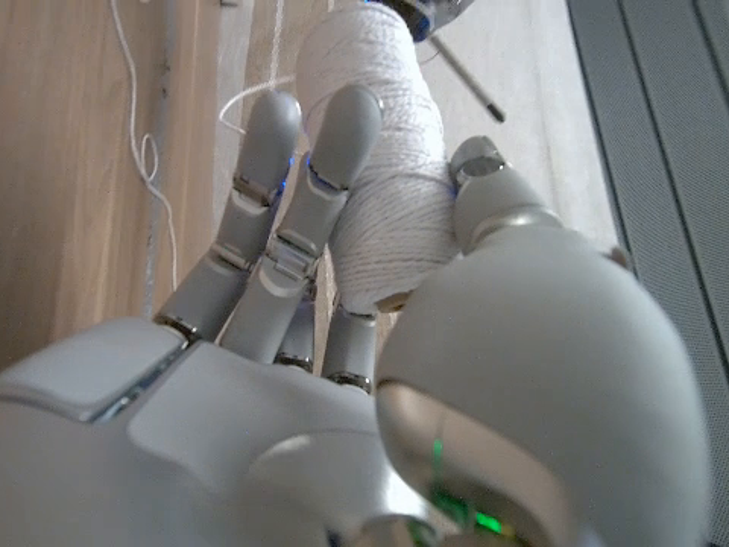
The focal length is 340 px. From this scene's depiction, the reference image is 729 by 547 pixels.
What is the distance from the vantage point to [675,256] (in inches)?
44.72

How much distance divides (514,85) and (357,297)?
2.741 ft

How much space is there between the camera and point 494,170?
0.10 m

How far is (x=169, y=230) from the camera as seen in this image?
12.05 inches

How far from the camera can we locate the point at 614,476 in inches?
1.78

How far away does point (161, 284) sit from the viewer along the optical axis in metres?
0.29

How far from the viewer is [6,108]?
0.346 feet

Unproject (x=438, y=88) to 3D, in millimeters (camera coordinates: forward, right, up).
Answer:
(732, 145, 351)

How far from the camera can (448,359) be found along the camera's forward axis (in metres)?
0.05

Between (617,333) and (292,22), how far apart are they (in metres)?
0.82

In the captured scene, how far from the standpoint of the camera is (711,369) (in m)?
1.08

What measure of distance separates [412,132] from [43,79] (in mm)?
154

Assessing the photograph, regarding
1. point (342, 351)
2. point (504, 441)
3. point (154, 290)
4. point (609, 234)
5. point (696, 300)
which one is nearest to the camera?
point (504, 441)

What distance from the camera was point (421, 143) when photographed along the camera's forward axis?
0.12m

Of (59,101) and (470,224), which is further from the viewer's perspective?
(59,101)

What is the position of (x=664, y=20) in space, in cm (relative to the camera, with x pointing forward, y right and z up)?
(127.0, 95.4, 75.7)

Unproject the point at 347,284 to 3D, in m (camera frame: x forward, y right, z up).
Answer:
(0.113, -0.007, -0.004)

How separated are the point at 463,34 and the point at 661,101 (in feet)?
2.68

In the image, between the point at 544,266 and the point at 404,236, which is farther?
the point at 404,236

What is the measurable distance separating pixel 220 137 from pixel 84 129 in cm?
46.2

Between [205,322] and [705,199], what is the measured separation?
59.53 inches

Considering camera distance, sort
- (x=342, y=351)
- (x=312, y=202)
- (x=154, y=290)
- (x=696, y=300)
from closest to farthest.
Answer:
(x=312, y=202) → (x=342, y=351) → (x=154, y=290) → (x=696, y=300)

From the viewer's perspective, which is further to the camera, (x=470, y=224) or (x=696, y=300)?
(x=696, y=300)
